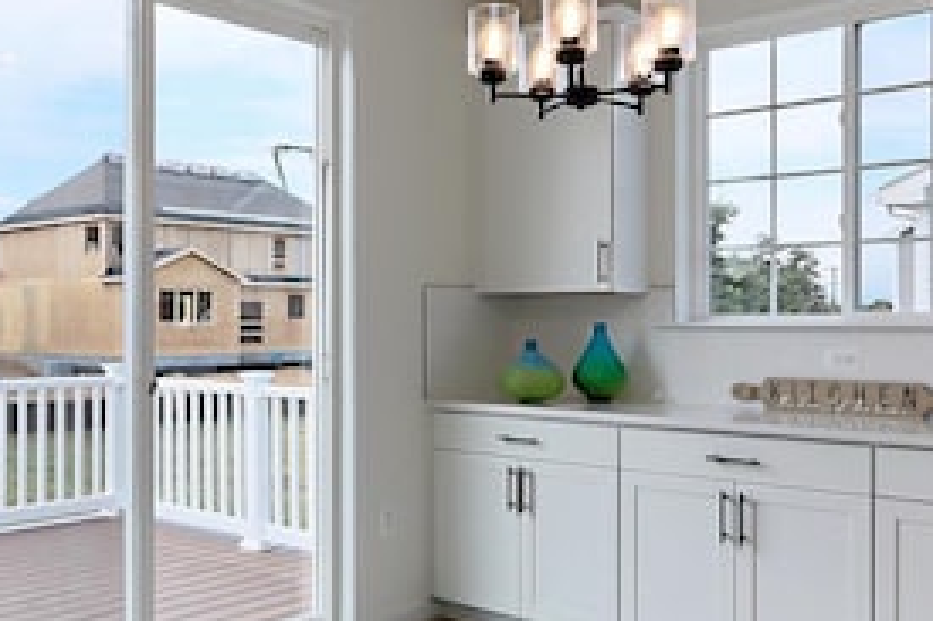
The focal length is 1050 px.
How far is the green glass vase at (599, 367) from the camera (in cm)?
433.2
